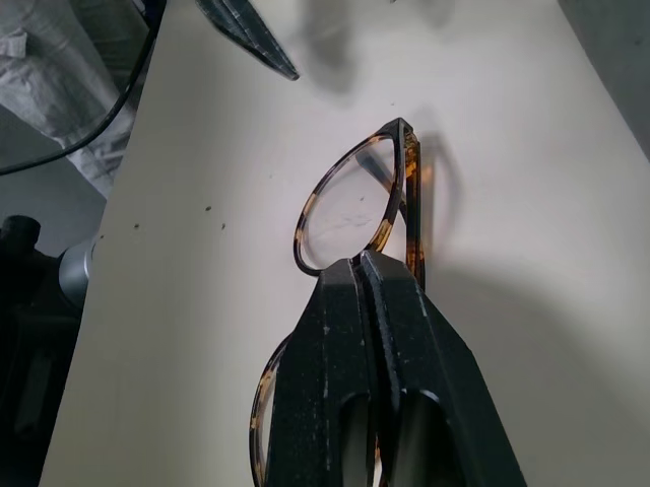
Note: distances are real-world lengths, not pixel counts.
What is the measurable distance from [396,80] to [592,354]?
125 mm

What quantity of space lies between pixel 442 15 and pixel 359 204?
4.25 inches

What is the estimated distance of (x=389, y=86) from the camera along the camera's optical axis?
170 mm

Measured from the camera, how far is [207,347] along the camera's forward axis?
0.142 metres

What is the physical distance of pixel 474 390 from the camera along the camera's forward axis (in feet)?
0.199

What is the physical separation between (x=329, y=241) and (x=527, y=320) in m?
0.063

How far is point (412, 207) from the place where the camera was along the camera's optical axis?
13.5 centimetres

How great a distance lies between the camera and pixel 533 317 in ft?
0.356

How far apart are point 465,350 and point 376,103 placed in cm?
12.7

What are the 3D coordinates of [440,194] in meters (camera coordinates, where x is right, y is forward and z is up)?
(0.042, 0.136, 0.016)

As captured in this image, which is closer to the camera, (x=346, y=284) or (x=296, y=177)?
(x=346, y=284)

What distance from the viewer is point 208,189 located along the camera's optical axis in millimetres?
182

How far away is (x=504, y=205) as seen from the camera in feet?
0.415

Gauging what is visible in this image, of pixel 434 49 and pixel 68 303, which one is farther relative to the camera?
pixel 68 303

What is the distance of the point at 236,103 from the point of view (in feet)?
0.671

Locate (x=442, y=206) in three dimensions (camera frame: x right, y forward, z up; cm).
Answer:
(4.1, 13.4, 1.2)

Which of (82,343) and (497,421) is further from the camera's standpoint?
(82,343)
